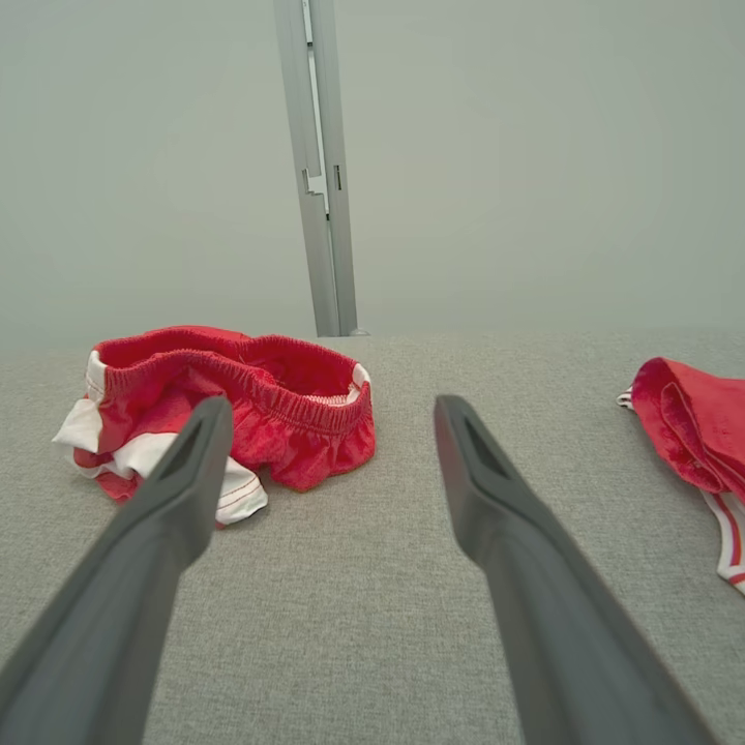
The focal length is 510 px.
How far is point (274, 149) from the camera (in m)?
0.74
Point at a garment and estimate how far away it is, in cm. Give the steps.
Pixel: (123, 438)
Edges: (72, 409), (375, 445)
Size in the image = √((375 − 72)² + (445 − 409)²) = 305 px
Real size ≈ 19.2 cm
Distance = focal length × real size / size in the image = 510 × 19.2 / 305 = 32.1 cm
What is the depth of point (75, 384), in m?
0.48
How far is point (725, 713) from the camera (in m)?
0.18
